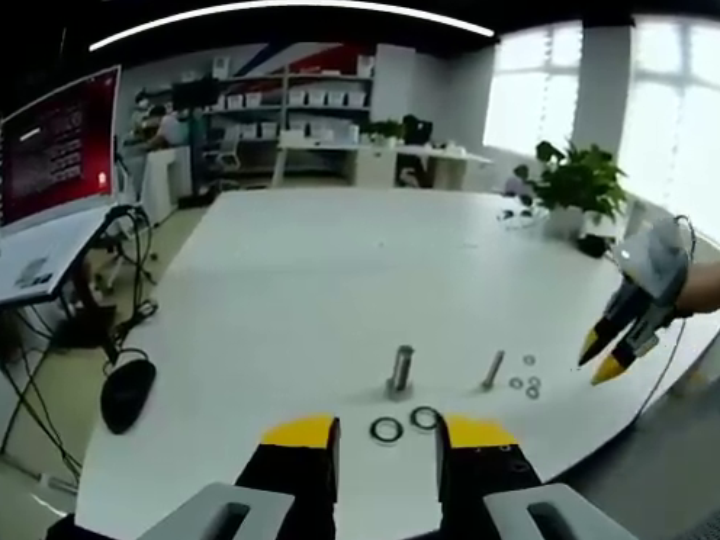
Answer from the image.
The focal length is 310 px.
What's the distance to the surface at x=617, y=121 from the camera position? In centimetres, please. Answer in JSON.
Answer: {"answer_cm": 184.2}
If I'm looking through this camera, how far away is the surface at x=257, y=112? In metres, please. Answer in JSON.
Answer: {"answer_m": 4.651}
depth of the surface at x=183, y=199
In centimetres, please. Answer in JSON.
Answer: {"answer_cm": 352.6}
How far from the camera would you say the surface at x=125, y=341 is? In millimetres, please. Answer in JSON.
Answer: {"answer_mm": 373}
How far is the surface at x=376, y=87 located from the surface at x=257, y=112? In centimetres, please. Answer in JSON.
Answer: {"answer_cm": 213.2}
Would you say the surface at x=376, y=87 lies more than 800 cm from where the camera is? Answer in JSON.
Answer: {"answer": false}
